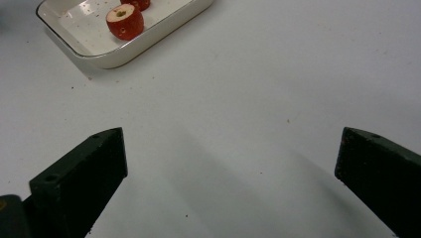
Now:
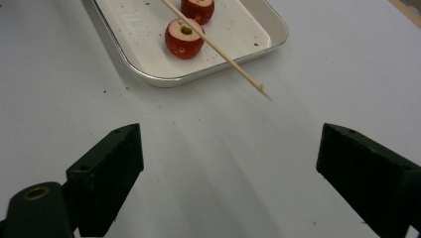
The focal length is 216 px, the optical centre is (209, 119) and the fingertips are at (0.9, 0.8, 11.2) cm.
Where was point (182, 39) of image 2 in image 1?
[118, 20]
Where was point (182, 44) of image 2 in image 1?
[120, 24]
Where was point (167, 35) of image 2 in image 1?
[108, 24]
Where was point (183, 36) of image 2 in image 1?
[118, 18]
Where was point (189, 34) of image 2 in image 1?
[124, 14]
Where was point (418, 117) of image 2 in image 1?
out of view
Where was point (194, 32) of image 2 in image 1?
[127, 11]
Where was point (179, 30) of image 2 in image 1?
[115, 16]
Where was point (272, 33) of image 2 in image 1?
out of view
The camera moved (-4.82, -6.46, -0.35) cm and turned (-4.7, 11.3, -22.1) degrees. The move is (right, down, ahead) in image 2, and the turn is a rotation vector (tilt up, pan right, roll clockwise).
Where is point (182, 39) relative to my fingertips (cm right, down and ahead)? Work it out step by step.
Match in image 1: (118, 20)
Lens distortion: small
Corrected for the turn = (118, 20) rotated by (4.7, -11.3, 22.1) degrees = (114, -53)
Shift in y = -53 - 39 = -92 px
Pixels from centre = -53 - 119 = -172 px
Depth = (focal length * move down - pixels from centre * move ahead) / shift = (216 * (-6.46) - (-172) * (-0.35)) / (-92) = (-1395.36 - 60.2) / (-92) = -1455.56 / (-92) = 15.8 cm
Right of the camera = (x - centre x) * depth / focal length = (182 - 209) * 15.8 / 216 = -2.0 cm
Down from the camera = (y - centre y) * depth / focal length = (39 - 119) * 15.8 / 216 = -5.9 cm
Offset = (right, down, depth) - fingertips = (-2.0, -5.9, 15.8) - (0.9, 0.8, 11.2) = (-2.9, -6.7, 4.6) cm
Between the fingers? no
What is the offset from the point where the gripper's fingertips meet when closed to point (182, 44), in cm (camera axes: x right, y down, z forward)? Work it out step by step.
Match in image 1: (120, 24)
Lens distortion: small
Corrected for the turn = (120, 24) rotated by (4.7, -11.3, 22.1) degrees = (115, -47)
Shift in y = -47 - 44 = -91 px
Pixels from centre = -47 - 119 = -166 px
Depth = (focal length * move down - pixels from centre * move ahead) / shift = (216 * (-6.46) - (-166) * (-0.35)) / (-91) = (-1395.36 - 58.1) / (-91) = -1453.46 / (-91) = 16.0 cm
Right of the camera = (x - centre x) * depth / focal length = (182 - 209) * 16.0 / 216 = -2.0 cm
Down from the camera = (y - centre y) * depth / focal length = (44 - 119) * 16.0 / 216 = -5.6 cm
Offset = (right, down, depth) - fingertips = (-2.0, -5.6, 16.0) - (0.9, 0.8, 11.2) = (-2.9, -6.4, 4.8) cm
Between the fingers? no
